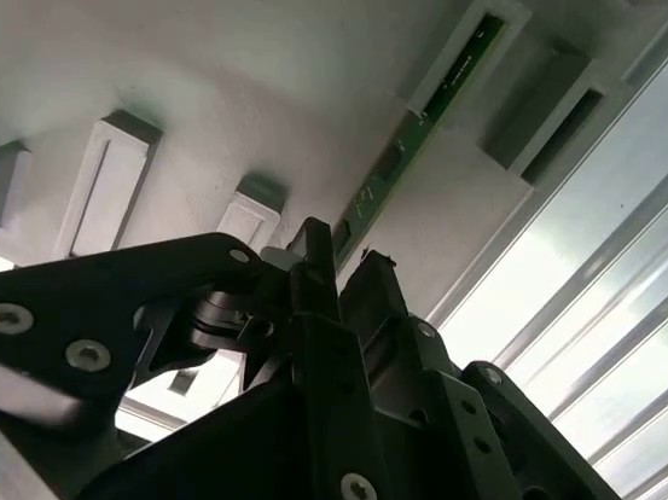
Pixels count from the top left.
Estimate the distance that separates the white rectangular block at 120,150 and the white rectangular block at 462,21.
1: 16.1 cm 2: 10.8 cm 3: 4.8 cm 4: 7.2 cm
2
